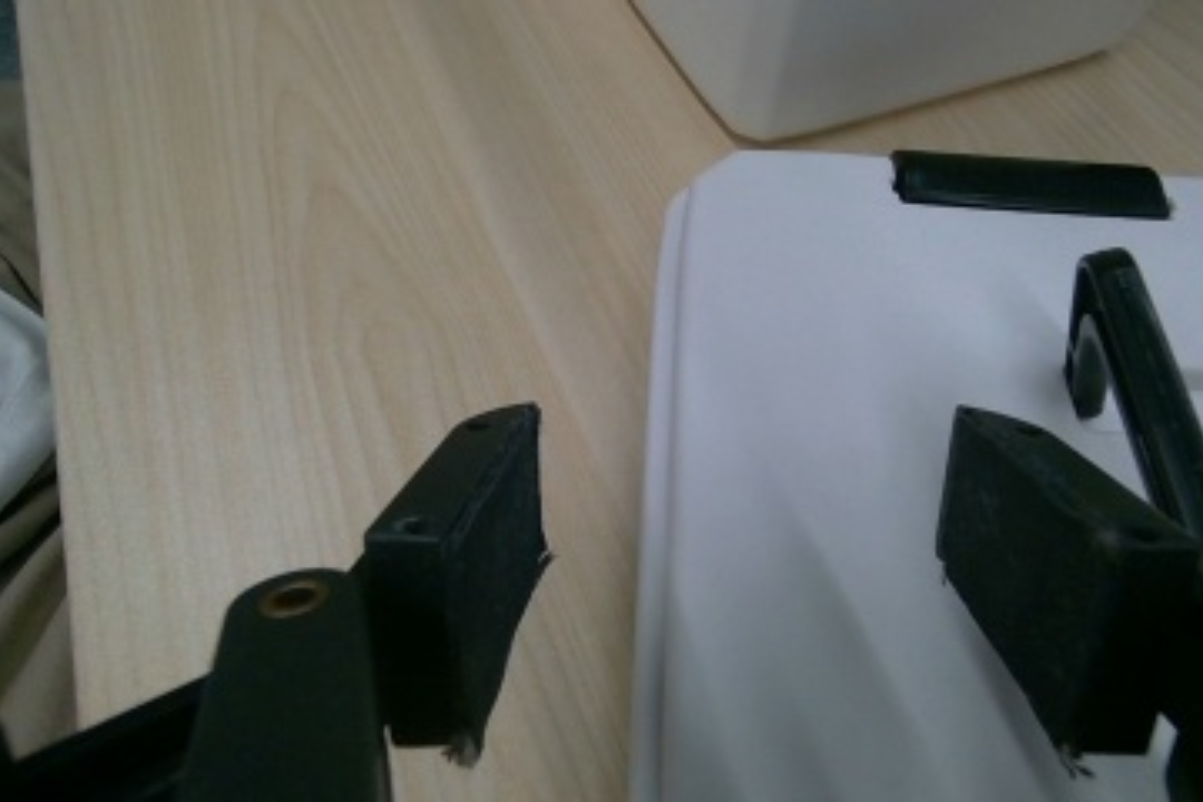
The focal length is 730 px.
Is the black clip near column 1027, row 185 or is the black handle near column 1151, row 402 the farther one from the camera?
That would be the black clip.
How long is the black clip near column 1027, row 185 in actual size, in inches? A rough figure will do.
3 in or so.
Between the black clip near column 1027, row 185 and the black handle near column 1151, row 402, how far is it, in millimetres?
roughly 93 mm
